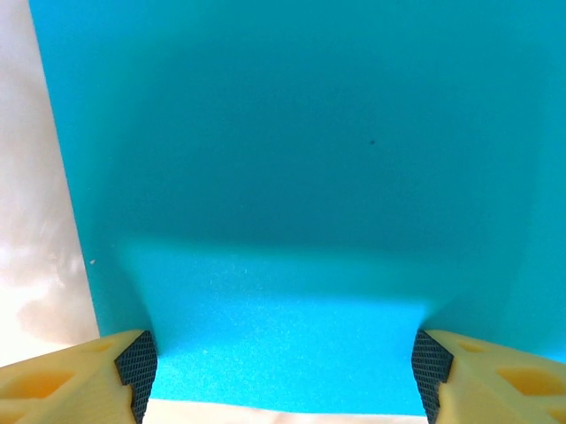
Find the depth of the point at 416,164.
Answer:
72 millimetres
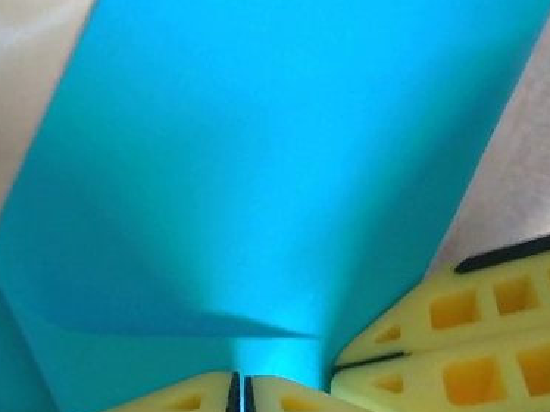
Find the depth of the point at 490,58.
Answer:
126 millimetres
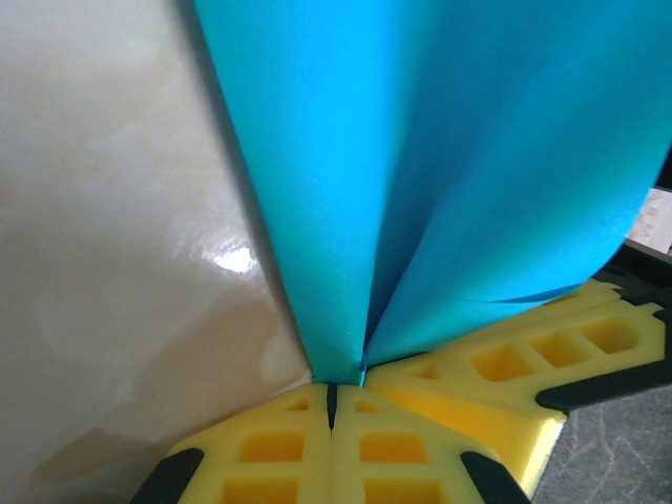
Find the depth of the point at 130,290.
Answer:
54 millimetres
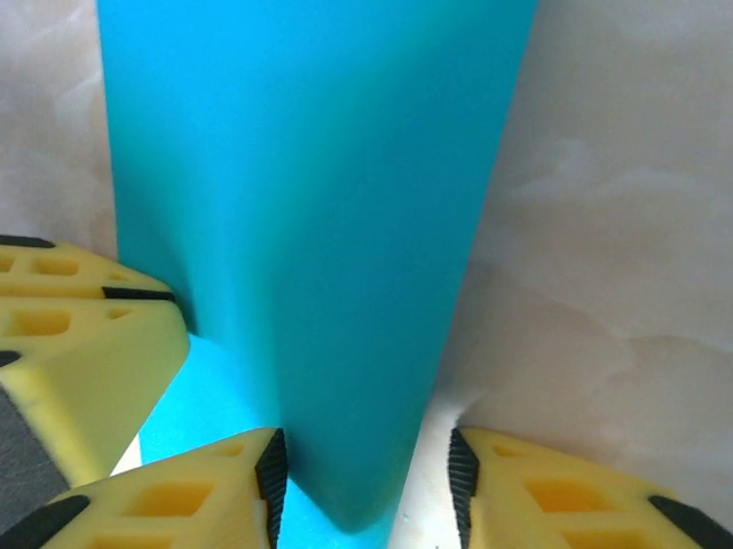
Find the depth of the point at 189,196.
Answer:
101 millimetres
